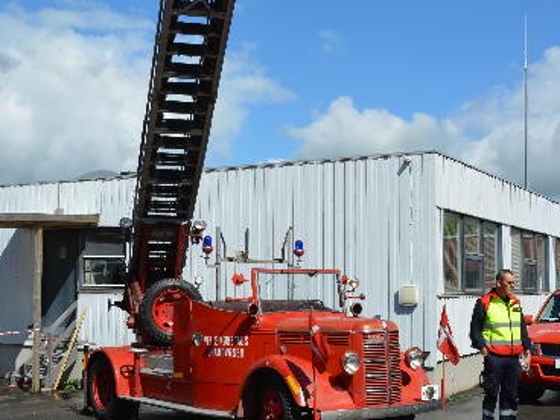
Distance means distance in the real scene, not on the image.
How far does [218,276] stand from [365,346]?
763cm

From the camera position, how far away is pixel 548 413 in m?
12.9

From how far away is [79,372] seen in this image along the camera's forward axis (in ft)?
53.8

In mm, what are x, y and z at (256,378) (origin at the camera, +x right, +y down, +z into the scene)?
(-262, 1866, 9905)

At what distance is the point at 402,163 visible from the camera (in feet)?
48.7

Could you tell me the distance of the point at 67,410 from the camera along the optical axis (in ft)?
44.6

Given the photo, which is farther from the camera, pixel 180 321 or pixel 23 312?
pixel 23 312

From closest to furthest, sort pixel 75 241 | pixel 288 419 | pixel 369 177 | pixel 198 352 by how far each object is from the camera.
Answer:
pixel 288 419 < pixel 198 352 < pixel 369 177 < pixel 75 241

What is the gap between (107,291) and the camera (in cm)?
1791

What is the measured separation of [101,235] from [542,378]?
30.1 feet

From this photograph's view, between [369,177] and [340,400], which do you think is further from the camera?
[369,177]

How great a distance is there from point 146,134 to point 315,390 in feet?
13.2

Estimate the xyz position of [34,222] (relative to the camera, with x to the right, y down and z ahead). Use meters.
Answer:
(-4.45, 0.23, 16.14)

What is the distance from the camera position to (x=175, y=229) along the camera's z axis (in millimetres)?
12581

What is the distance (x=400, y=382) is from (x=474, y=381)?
694 centimetres

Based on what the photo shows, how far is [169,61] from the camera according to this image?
10.4 metres

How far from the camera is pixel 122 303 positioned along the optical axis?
43.4 ft

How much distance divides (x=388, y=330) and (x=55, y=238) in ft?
34.6

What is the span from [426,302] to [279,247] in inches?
126

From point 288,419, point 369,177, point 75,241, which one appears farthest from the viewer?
point 75,241

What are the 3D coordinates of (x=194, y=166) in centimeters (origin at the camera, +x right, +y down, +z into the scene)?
(-114, -58, 1175)

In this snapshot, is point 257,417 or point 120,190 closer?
point 257,417

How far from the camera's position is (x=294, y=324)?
996 centimetres
